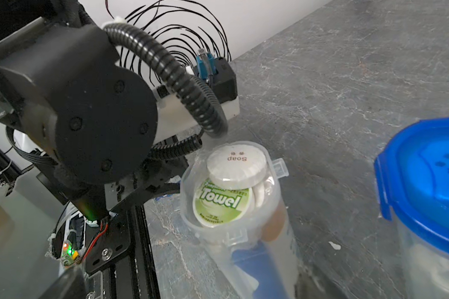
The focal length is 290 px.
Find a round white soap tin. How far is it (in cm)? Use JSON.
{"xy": [237, 160], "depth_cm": 21.4}
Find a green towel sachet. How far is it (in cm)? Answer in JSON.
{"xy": [220, 202], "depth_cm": 20.4}
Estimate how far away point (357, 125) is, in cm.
38.4
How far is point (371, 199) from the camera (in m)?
0.303
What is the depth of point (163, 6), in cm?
67.5
